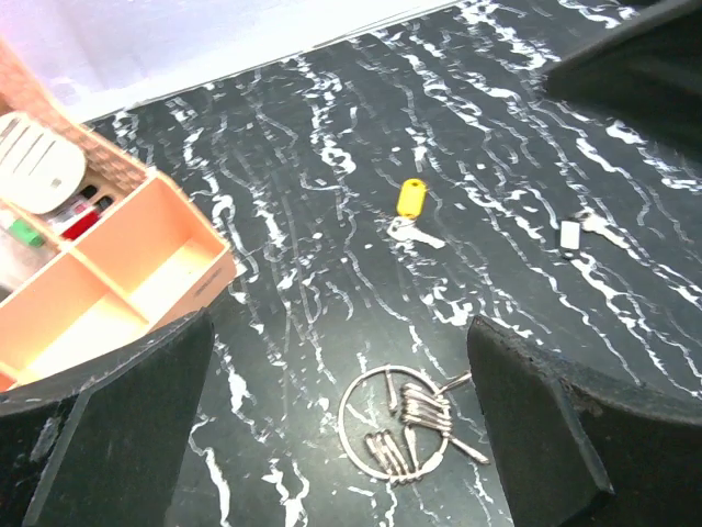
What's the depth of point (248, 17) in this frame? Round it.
50 centimetres
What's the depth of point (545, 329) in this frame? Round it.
36 centimetres
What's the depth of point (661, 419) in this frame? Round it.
6 centimetres
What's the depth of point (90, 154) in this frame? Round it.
38 centimetres
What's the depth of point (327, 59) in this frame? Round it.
53 centimetres
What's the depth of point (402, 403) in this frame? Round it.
33 centimetres
